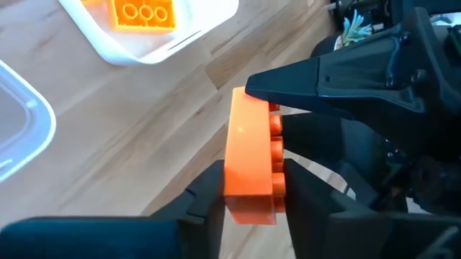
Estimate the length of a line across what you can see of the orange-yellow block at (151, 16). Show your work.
Physical size ≈ 6.4 cm
Edge pixels: (109, 16), (175, 16)
Size in pixels = 175 - 109 = 66 px
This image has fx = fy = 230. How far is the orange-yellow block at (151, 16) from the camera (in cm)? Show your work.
Depth = focal length * physical size / size in pixels = 230 * 6.4 / 66 = 22.3 cm
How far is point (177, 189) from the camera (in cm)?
29.2
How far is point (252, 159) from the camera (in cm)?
9.7
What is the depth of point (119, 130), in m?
0.25
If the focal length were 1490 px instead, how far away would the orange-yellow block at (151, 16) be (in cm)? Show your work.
Depth = focal length * physical size / size in pixels = 1490 * 6.4 / 66 = 144.5 cm
